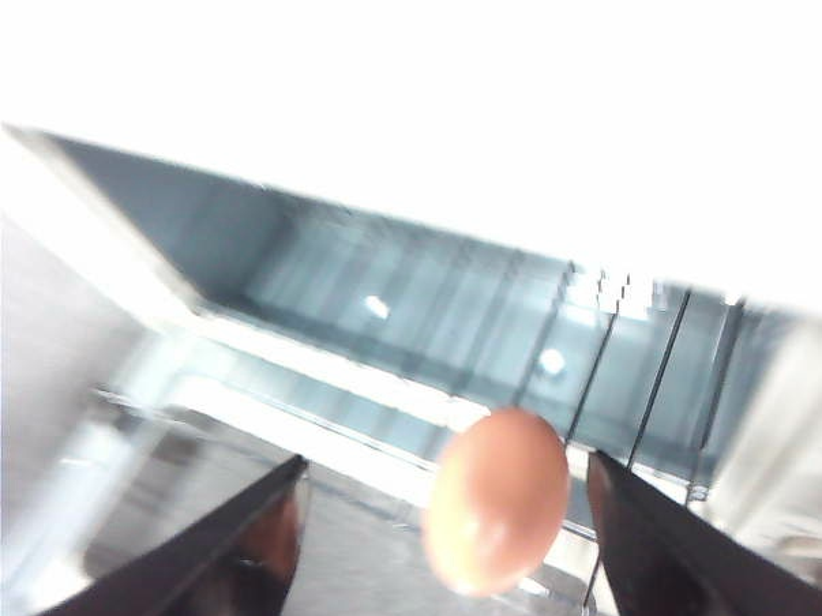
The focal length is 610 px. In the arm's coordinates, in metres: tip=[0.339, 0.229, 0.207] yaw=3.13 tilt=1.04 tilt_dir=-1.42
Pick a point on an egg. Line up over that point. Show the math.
Egg: at (498, 498)
Spot straight below the gripper: (516, 578)
Gap right in the picture ≈ -0.002 m
Gap up in the picture ≈ 0.021 m
Picture right, in the arm's axes = (cos(yaw), sin(yaw)) = (cos(3.13), sin(3.13)) = (-1.000, 0.012)
Picture up, in the arm's axes = (-sin(yaw), cos(yaw)) = (-0.012, -1.000)
Move = gap right * picture right + gap up * picture up = -0.002 * (-1.000, 0.012) + 0.021 * (-0.012, -1.000) = (0.002, -0.021) m
Target = tip + move = (0.339, 0.229) + (0.002, -0.021) = (0.341, 0.208) m
Length of the move = sqrt(0.002^2 + (-0.021)^2) = 0.021 m
Lined up before the move (within 0.02 m)? 0.021 >= 0.02, so no
